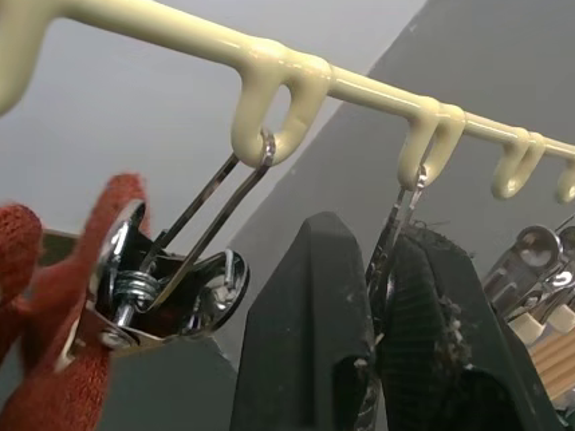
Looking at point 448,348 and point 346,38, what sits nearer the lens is point 448,348.
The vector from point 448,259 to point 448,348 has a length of 0.7 inches.
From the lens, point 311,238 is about 3.3 inches away.
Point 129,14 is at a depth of 2.9 inches.
